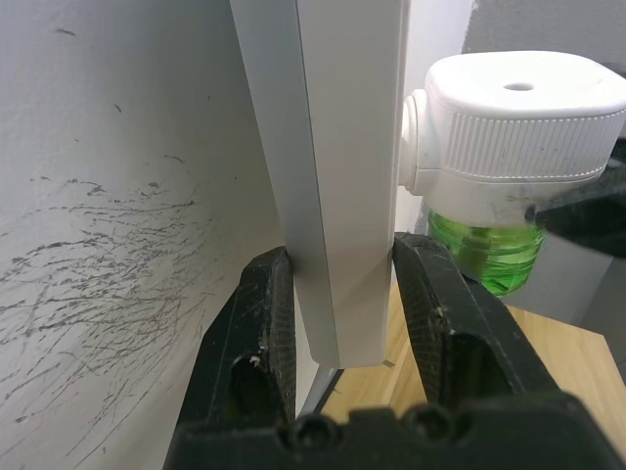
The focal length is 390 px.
The real-world distance between the spot at pixel (370, 230) and the spot at pixel (72, 226) is approximately 6 cm.
The real-world distance between the spot at pixel (69, 250) and the spot at pixel (70, 208) is approximately 1 cm.
The real-world distance between the spot at pixel (165, 373) and the spot at pixel (111, 270) is approximately 5 cm.
The scene depth at the spot at pixel (111, 270) is 9 cm.
The spot at pixel (370, 230) is at a depth of 9 cm.
The spot at pixel (26, 205) is at a depth of 7 cm.
